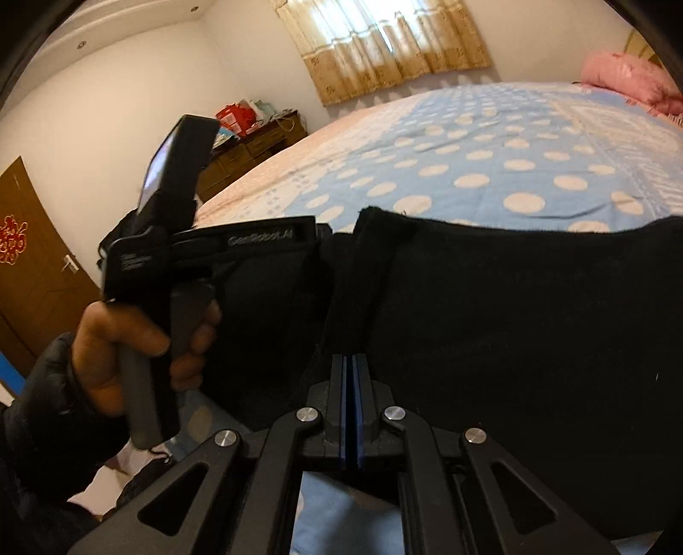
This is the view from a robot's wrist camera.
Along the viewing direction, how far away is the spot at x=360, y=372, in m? 0.100 m.
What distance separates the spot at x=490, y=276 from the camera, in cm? 11.1 cm.
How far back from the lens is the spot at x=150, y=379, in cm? 11.4 cm.
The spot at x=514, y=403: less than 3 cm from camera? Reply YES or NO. NO.
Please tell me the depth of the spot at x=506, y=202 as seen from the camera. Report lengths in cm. 15.2 cm.
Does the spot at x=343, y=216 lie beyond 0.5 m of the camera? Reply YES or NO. NO.
